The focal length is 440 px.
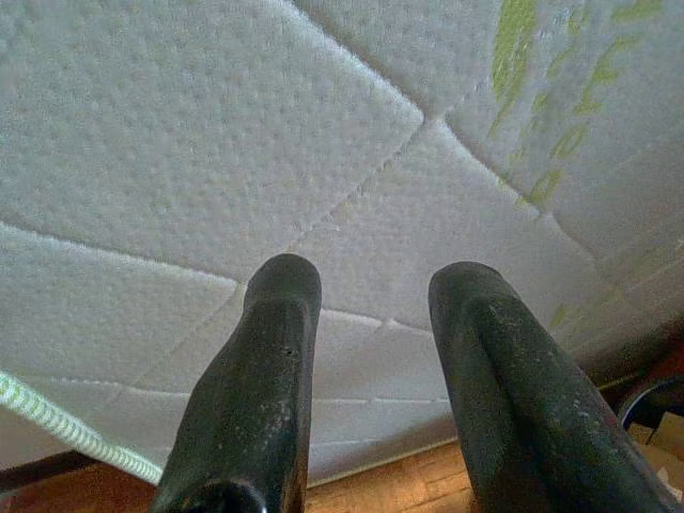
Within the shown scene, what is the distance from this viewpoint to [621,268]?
1.021 feet

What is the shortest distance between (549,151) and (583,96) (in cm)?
2.5

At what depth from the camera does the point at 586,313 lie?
0.373 metres

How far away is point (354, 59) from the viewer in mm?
126

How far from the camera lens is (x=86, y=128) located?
12.0 centimetres

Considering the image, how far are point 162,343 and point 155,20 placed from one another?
0.513 feet

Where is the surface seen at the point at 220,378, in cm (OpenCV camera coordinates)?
(-1.7, 1.7, 6.2)

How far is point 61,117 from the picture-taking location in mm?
116

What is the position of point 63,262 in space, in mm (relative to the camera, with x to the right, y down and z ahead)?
(-100, 2, 156)

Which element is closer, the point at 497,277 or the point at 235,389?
the point at 235,389

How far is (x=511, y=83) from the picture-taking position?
0.148 meters

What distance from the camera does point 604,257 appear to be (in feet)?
0.935

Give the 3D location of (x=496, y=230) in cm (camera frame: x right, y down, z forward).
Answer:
(7.6, -1.3, 21.7)

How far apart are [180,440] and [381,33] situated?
11.3 cm

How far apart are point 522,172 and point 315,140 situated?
96 millimetres

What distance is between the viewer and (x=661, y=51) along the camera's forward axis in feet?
0.513

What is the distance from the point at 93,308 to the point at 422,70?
0.157m

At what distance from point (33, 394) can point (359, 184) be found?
19.9 cm

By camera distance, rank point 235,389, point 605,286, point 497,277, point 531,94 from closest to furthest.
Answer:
point 235,389 < point 497,277 < point 531,94 < point 605,286

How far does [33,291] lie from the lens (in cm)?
16.3

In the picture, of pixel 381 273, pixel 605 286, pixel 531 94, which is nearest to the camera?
pixel 531 94

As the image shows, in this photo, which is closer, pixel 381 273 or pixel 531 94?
pixel 531 94

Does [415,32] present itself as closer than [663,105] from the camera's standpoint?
Yes
